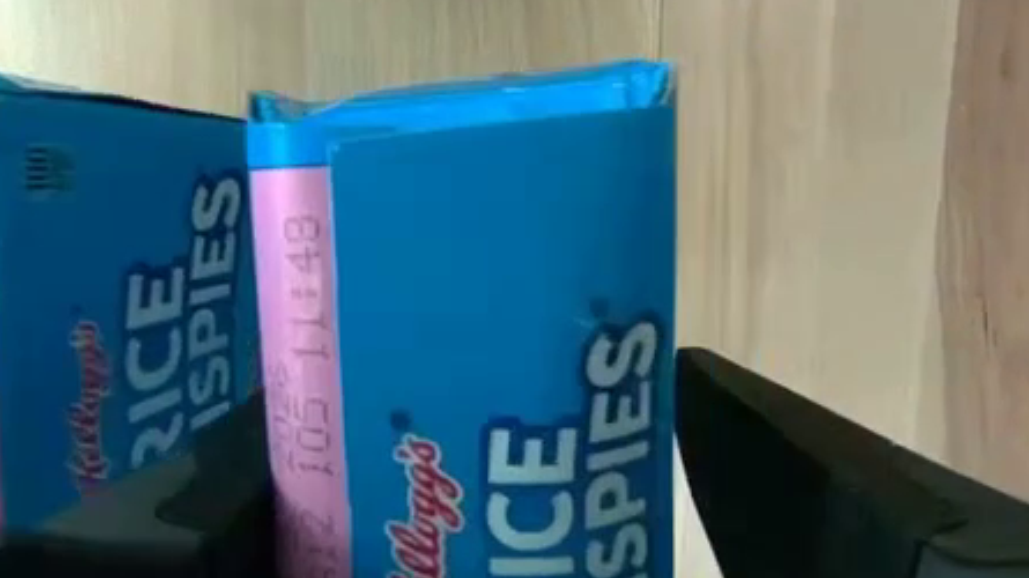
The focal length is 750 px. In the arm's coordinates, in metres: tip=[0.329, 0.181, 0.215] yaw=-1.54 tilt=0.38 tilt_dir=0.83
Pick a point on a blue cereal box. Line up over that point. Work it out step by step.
Blue cereal box: at (463, 202)
Where the gripper would land: (524, 384)
Offset right in the image ≈ 0.005 m (measured parallel to the ground, though from here the point appears left of the landing spot)
Offset up in the image ≈ 0.028 m
Image right, in the arm's axes = (cos(yaw), sin(yaw)) = (cos(-1.54), sin(-1.54)) = (0.031, -1.000)
Image up, in the arm's axes = (-sin(yaw), cos(yaw)) = (1.000, 0.031)
Move = offset right · image right + offset up · image up = 0.005 · (0.031, -1.000) + 0.028 · (1.000, 0.031) = (0.028, -0.004) m
Target = tip + move = (0.329, 0.181) + (0.028, -0.004) = (0.357, 0.177) m
Length of the move = √(0.028² + (-0.004)²) = 0.028 m
Lined up before the move (within 0.02 m)? 0.028 ≥ 0.02, so no
